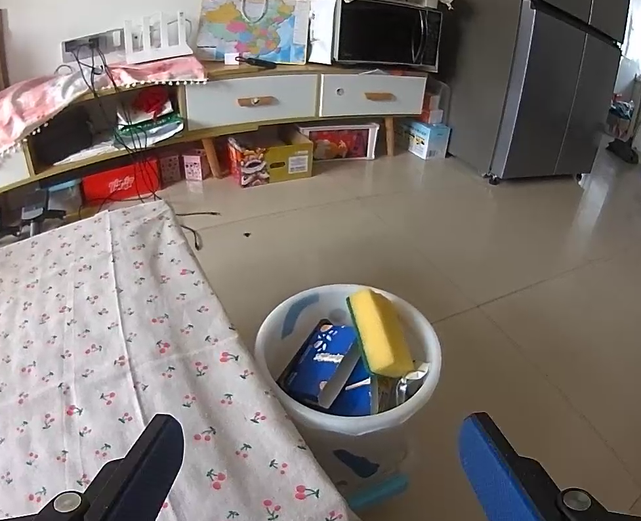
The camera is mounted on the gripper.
The picture puts the surface at (629, 161) at a depth of 2440 mm.
The surface at (422, 244) lies at a distance from the surface at (556, 41) of about 1052 mm.
The camera is separated from the surface at (132, 274) by 449 mm.
From the viewpoint of this photo, the surface at (556, 41) is 1226 mm away.
The segment joining the surface at (587, 55) and the surface at (175, 5) has a length of 1674 mm.
Along the camera's viewing axis, the surface at (175, 5) is 1195 mm out.
From where the picture was taken, the surface at (587, 55) is about 1330 mm away.
Looking through the camera, the surface at (131, 481) is about 72 mm away.
